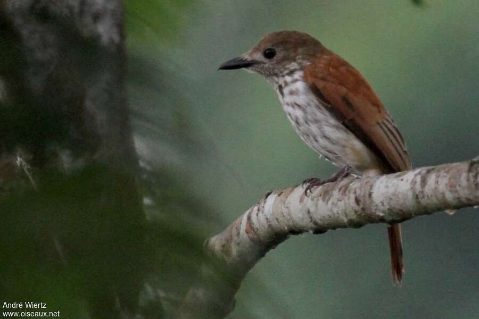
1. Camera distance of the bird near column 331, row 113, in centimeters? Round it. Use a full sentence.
The distance from the camera to the bird near column 331, row 113 is 56 cm.
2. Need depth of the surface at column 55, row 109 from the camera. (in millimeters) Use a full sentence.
The z-distance from the camera to the surface at column 55, row 109 is 285 mm.
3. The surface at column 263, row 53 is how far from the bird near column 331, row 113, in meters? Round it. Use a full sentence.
Measured in 3D, the distance from the bird near column 331, row 113 to the surface at column 263, row 53 is 0.09 m.
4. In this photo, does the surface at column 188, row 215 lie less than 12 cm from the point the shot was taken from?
No
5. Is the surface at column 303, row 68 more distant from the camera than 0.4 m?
Yes
